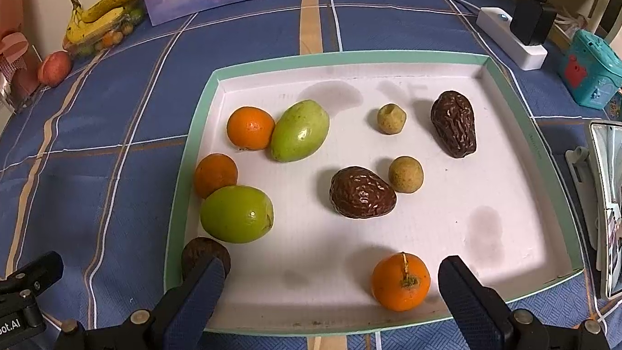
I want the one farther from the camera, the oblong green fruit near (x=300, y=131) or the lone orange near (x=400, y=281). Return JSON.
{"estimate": "oblong green fruit"}
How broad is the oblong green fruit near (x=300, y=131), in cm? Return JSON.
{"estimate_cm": 3.7}
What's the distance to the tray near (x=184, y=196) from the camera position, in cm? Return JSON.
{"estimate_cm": 19.0}
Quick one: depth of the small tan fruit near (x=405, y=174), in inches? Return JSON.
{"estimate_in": 7.3}
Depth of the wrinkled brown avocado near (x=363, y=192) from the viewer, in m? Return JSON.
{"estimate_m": 0.174}
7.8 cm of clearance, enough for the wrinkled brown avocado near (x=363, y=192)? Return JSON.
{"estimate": true}
